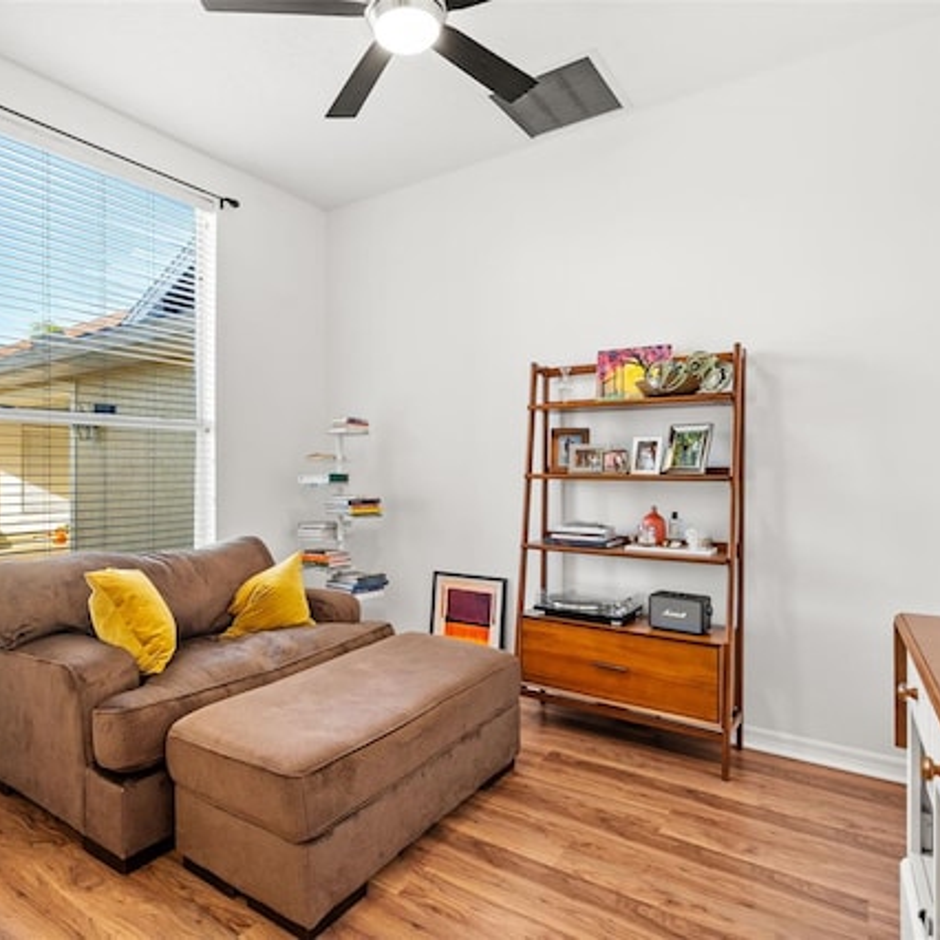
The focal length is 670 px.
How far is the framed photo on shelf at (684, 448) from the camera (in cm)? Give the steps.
Endpoints: (665, 449), (710, 449)
Real span ≈ 19.9 cm
Apparent span = 710 - 665 = 45 px
Depth = focal length × real span / apparent span = 670 × 19.9 / 45 = 296.3 cm
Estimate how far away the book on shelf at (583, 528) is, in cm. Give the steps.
Endpoints: (549, 529), (617, 533)
Real span ≈ 31.2 cm
Apparent span = √((617 - 549)² + (533 - 529)²) = 68 px
Depth = focal length × real span / apparent span = 670 × 31.2 / 68 = 307.4 cm
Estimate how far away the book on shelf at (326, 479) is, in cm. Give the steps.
Endpoints: (298, 481), (349, 477)
Real span ≈ 30.5 cm
Apparent span = √((349 - 298)² + (481 - 477)²) = 51 px
Depth = focal length × real span / apparent span = 670 × 30.5 / 51 = 400.7 cm
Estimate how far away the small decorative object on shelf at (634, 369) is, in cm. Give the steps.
Endpoints: (595, 364), (672, 356)
Real span ≈ 34.4 cm
Apparent span = √((672 - 595)² + (364 - 356)²) = 77 px
Depth = focal length × real span / apparent span = 670 × 34.4 / 77 = 299.3 cm
